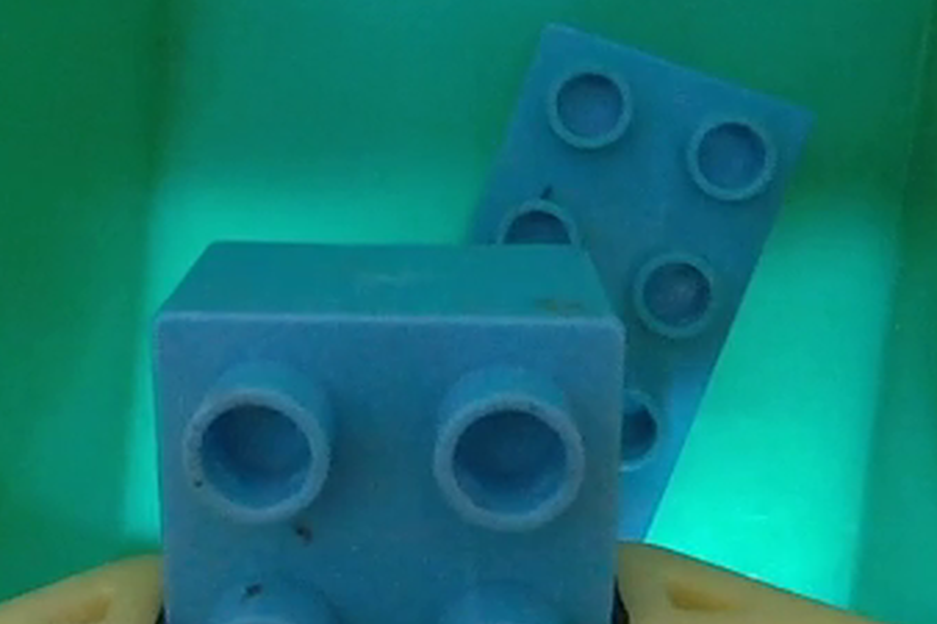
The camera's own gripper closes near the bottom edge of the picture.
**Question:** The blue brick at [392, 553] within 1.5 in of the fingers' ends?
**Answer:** Yes

